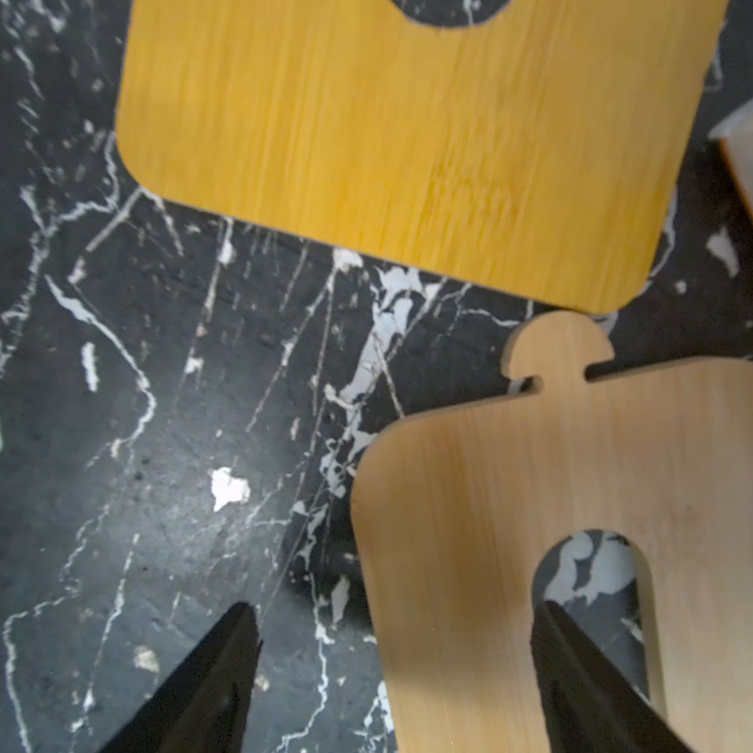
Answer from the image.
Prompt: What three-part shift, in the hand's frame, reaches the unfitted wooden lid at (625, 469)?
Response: Approximately 0.05 meters right, 0.03 meters up and 0.02 meters forward.

